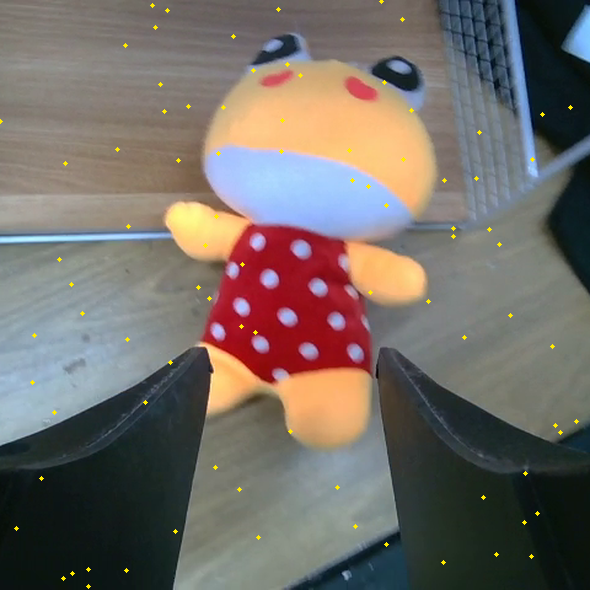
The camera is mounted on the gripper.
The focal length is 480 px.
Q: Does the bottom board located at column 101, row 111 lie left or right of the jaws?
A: left
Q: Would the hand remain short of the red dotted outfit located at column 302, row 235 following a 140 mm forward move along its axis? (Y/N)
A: N
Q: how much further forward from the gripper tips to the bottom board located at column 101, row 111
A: 182 mm
